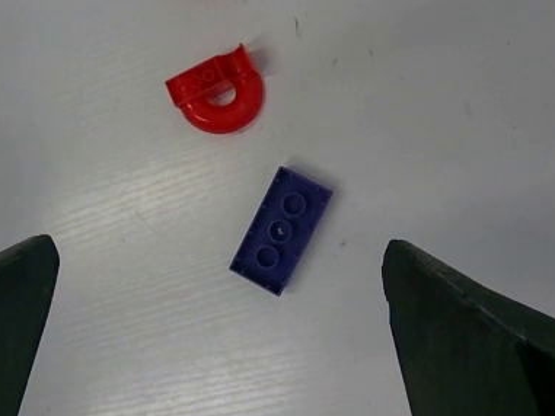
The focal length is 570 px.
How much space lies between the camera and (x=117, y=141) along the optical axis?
1.103ft

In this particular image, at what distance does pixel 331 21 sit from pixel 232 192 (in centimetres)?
11.0

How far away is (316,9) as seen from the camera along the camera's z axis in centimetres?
31.6

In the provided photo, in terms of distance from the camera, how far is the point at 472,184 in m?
0.31

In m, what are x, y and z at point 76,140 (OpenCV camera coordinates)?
(-0.123, -0.041, 0.340)

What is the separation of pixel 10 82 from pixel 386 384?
11.30 inches

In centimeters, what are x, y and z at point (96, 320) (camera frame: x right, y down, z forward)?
(-10.9, 6.8, 34.2)

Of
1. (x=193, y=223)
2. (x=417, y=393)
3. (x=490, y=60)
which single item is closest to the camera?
(x=417, y=393)

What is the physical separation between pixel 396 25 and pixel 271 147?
0.310ft

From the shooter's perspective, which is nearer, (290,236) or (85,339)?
(290,236)

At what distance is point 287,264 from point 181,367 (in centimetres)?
9.0

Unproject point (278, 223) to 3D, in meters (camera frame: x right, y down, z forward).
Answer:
(0.000, 0.008, 0.316)

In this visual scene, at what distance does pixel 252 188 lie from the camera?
1.067 feet

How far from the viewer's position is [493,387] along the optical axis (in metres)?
0.09

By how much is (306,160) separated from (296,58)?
5.7 centimetres

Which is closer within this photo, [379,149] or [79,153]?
[379,149]

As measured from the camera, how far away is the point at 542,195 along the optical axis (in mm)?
302

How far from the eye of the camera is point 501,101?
0.995 ft

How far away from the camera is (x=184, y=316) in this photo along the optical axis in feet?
1.10

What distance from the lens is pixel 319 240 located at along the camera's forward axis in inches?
12.62

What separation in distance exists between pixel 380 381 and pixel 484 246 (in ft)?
0.30

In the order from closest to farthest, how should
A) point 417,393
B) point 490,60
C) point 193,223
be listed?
point 417,393
point 490,60
point 193,223

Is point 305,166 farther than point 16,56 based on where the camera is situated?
No
